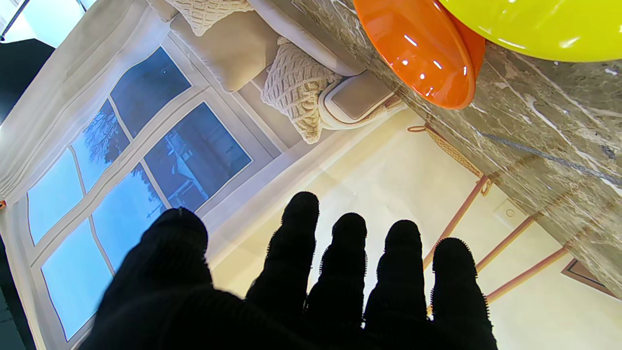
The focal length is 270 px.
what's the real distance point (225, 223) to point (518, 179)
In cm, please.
In the real scene, point (225, 223) and point (518, 179) are separated by 50.0 centimeters, point to point.

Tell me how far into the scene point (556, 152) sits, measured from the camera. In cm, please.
As far as I can tell, point (556, 152) is 25.8 centimeters from the camera.

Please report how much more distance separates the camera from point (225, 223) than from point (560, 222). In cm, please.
The front-to-back separation from point (560, 222) back to point (225, 223) is 17.0 centimeters.

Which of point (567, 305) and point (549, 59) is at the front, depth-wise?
The nearer to the camera, of point (567, 305) and point (549, 59), is point (549, 59).

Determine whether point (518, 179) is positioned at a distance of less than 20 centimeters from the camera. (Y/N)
N.

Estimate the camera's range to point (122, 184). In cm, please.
The estimated depth of point (122, 184) from the camera is 64.4 centimeters.

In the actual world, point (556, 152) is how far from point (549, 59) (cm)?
The straight-line distance between point (556, 152) and point (549, 59) is 19.0 centimeters.

